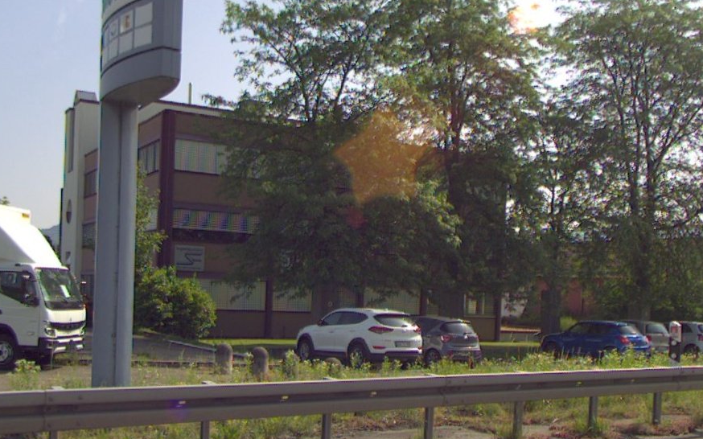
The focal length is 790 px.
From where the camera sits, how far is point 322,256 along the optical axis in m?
26.0

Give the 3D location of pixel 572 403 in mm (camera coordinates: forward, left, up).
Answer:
(11650, -3166, -2563)

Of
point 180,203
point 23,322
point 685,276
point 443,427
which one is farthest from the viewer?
point 685,276

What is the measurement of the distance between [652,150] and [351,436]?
34003 millimetres

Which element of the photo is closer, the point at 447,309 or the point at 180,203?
the point at 447,309

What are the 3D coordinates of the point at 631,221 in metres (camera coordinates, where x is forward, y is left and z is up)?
(36.17, -12.05, -0.18)

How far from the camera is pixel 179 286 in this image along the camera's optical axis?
3194cm

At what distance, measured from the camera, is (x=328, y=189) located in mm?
24424

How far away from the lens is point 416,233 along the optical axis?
27.1m

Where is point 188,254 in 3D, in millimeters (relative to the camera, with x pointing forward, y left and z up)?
(35660, 7455, -1516)

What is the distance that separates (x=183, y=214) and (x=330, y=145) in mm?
19916

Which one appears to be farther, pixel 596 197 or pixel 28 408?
pixel 596 197

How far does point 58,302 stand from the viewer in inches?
637

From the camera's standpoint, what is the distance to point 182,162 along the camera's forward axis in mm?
35727

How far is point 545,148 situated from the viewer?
35646mm

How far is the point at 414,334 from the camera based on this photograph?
2198 cm

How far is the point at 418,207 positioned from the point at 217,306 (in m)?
12.2

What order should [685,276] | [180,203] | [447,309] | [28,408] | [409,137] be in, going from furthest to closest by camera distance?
[685,276]
[180,203]
[447,309]
[409,137]
[28,408]

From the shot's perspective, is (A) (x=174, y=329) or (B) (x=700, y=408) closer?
(B) (x=700, y=408)

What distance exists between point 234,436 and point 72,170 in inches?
1728

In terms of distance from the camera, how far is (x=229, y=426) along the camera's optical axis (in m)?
8.02

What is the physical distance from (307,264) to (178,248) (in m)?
11.5

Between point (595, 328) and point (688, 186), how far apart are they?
11.2 meters
